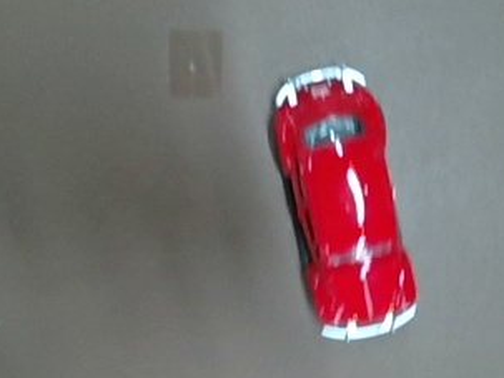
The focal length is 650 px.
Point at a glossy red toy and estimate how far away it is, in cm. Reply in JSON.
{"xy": [326, 119], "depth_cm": 26.2}
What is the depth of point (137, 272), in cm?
29.8
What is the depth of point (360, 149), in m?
0.259
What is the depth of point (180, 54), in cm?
28.0
